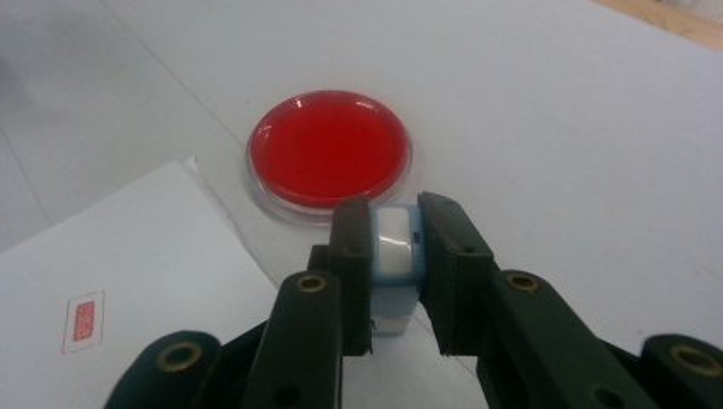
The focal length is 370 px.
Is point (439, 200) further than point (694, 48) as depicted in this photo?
No

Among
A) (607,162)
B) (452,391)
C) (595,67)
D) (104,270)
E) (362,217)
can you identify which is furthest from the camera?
(595,67)

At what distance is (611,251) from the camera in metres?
0.164

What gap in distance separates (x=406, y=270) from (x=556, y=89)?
0.201 metres

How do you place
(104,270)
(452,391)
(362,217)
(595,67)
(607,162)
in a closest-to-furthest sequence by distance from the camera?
(362,217)
(452,391)
(104,270)
(607,162)
(595,67)

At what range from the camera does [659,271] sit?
158mm

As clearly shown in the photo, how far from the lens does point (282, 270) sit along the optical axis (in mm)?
155

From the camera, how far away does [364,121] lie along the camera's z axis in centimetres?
19.0

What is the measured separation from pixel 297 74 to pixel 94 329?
6.80 inches

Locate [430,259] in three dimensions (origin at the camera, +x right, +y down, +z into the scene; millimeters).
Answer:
(16, 13, 86)

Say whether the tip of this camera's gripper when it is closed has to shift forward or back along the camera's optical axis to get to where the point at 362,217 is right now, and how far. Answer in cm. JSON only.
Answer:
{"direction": "back", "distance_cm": 2.2}

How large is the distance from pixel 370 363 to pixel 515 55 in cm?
22.3

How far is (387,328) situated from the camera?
0.127 m

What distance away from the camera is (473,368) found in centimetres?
13.4

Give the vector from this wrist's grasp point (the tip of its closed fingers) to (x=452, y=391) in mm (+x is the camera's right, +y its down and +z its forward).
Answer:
(23, 59, 17)

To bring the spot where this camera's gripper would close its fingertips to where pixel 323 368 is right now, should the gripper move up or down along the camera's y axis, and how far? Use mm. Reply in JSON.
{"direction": "down", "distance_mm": 16}

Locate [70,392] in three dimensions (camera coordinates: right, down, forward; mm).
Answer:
(-100, 65, 127)

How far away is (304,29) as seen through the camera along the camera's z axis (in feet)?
0.870

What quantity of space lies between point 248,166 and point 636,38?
28.7 cm

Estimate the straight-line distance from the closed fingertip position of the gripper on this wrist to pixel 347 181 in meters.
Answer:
0.060

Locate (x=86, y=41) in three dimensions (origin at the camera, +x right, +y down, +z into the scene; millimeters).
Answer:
(-188, -111, 252)

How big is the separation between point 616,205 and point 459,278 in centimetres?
14.8

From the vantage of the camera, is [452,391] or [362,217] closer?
[362,217]

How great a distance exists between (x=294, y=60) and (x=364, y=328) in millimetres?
209

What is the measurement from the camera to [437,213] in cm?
8.9

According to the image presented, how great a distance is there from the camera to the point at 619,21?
0.281 meters

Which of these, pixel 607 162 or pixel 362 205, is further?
pixel 607 162
